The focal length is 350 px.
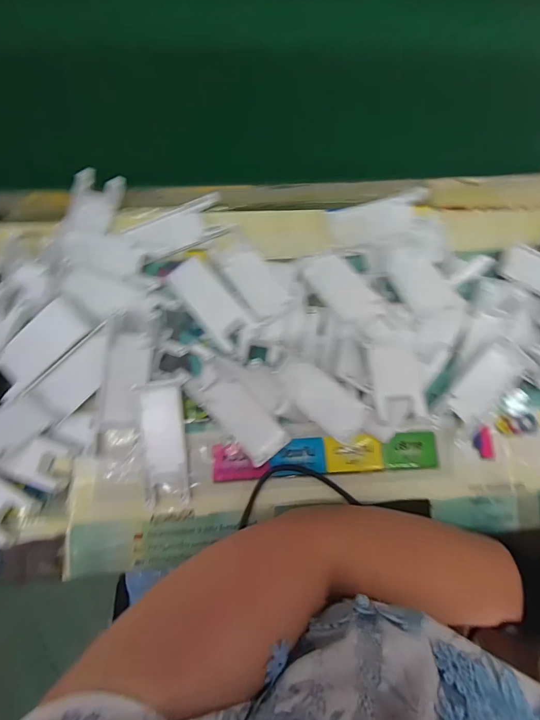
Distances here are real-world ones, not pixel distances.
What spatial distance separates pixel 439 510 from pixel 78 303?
373 mm

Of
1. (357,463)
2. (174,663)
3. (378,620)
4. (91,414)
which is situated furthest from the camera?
(357,463)

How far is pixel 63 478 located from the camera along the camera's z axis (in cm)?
30.0

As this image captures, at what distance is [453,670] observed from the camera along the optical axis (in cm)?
22.4

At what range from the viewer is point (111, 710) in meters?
0.162

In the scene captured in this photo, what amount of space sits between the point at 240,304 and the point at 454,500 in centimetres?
26.5

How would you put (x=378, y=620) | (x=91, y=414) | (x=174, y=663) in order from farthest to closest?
(x=91, y=414) > (x=378, y=620) > (x=174, y=663)

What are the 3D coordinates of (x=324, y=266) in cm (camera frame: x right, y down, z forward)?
(5.1, -9.2, 33.7)

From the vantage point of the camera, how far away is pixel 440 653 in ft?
0.755

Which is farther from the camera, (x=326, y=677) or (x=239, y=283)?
(x=239, y=283)

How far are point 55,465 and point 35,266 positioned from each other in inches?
7.00

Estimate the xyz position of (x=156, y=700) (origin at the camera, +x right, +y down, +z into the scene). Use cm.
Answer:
(-5.4, 15.9, 17.4)

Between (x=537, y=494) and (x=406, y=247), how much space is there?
0.847ft

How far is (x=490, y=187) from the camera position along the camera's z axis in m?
0.389

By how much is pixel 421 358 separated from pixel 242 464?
18.2cm

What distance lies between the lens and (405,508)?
341mm

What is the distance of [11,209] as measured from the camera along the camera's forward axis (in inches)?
12.05

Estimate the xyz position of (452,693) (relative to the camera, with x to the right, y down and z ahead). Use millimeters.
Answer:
(100, 183, 216)

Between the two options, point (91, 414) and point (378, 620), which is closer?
point (378, 620)

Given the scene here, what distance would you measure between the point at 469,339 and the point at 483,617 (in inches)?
8.71

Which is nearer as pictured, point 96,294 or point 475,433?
point 96,294

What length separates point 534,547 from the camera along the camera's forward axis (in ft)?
0.972

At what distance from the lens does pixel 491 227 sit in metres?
0.370
